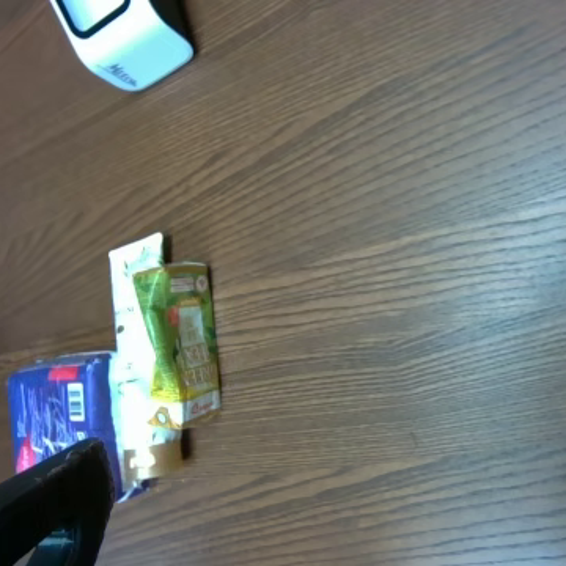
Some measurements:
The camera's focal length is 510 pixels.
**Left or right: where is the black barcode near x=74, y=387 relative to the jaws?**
left

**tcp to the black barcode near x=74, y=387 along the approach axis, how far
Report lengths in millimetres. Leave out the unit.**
295

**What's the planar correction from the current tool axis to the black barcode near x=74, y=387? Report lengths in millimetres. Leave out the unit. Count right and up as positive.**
(-251, -201)

